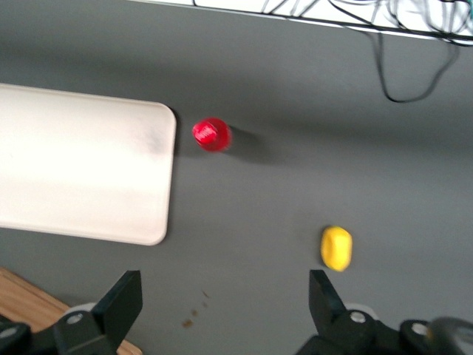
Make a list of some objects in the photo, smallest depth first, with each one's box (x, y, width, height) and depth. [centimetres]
red cylinder: [192, 118, 40, 34]; 35.0 cm
yellow block: [321, 226, 32, 45]; 50.7 cm
brown wooden board: [0, 268, 142, 87]; 52.4 cm
white rectangular tray: [0, 84, 176, 161]; 53.7 cm

